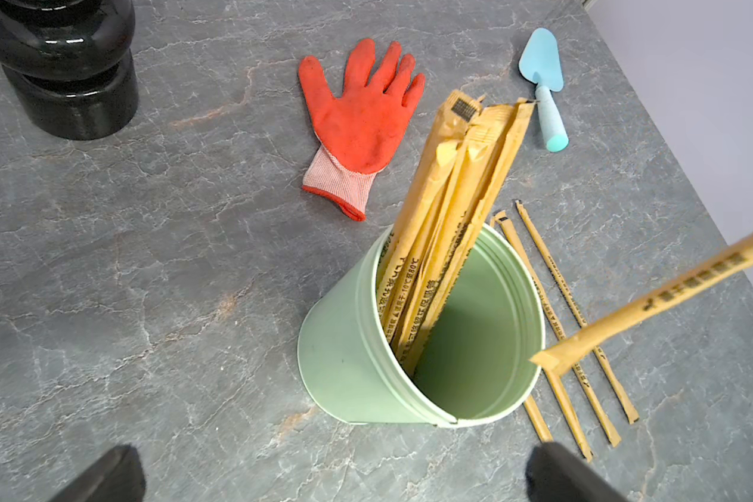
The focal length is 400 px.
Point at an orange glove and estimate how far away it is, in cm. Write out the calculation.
Position in the image: (360, 121)
Endpoints: (305, 98), (400, 142)
Span in the image = sqrt((400 - 305)^2 + (142 - 98)^2) = 105 px
Actual span ≈ 10.9 cm
Depth = focal length * actual span / span in the image = 400 * 10.9 / 105 = 41.5 cm
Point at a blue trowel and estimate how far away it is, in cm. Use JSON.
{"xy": [539, 64], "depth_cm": 56.2}
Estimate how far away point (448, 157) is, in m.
0.17
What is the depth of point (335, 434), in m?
0.32
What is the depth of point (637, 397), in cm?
41.6
